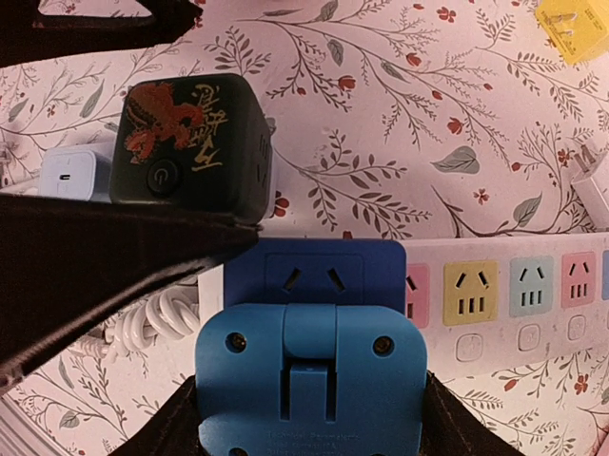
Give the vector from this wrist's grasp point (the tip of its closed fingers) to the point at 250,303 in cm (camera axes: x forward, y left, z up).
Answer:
(0.5, 1.9, 2.8)

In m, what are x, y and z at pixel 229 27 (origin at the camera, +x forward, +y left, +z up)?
(0.207, 0.057, 0.149)

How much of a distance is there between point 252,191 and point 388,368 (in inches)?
3.27

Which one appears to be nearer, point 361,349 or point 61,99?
point 361,349

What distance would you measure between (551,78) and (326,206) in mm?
218

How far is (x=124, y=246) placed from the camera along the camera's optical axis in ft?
0.133

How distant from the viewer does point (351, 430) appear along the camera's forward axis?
0.251 ft

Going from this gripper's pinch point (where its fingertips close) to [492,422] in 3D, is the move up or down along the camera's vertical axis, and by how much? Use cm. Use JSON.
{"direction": "down", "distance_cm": 8.7}

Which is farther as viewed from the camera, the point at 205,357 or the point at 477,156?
the point at 477,156

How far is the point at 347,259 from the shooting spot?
10.0cm

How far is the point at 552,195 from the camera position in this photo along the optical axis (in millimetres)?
186

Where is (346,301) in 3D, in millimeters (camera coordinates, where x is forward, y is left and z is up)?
(98, -13, -24)

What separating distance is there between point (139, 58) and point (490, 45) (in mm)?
275

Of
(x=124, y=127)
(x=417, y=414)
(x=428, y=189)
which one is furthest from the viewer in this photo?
(x=428, y=189)

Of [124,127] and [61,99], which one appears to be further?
[61,99]

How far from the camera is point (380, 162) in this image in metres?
0.193

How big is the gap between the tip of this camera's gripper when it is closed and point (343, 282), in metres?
0.037

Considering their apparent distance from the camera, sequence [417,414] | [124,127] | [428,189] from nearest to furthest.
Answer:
[417,414]
[124,127]
[428,189]

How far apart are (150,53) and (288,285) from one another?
220 mm

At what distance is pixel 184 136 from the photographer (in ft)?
0.362

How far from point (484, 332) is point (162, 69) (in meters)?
0.262

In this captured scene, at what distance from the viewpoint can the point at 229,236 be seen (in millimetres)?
67

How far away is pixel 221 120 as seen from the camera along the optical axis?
0.110 metres

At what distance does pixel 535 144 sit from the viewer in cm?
19.0

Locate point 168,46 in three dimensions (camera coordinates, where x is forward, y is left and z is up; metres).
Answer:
(0.208, 0.106, 0.138)

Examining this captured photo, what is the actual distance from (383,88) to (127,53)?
0.201 m

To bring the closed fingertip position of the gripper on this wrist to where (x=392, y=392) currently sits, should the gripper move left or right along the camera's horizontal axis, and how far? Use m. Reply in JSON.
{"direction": "right", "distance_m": 0.022}
